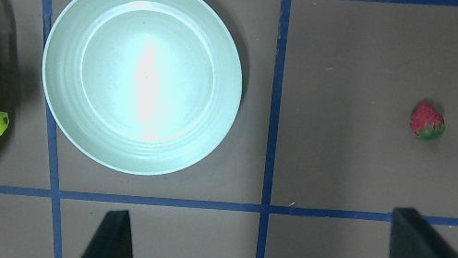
**Question:** how far left-right is the plate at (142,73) relative to the hand
(in centimetres) Leave out the unit. Positive means left.
**Answer:** 10.7

**Question:** Give the along-axis distance from the fingertip plane to the plate. (in centimetres) Leave out the unit.
**Answer:** 29.4

**Question:** For the plate, give the up-or-down offset from the gripper's boresight in the wrist image. (in centimetres) Leave out the unit. Count up as positive.
**Answer:** 1.9

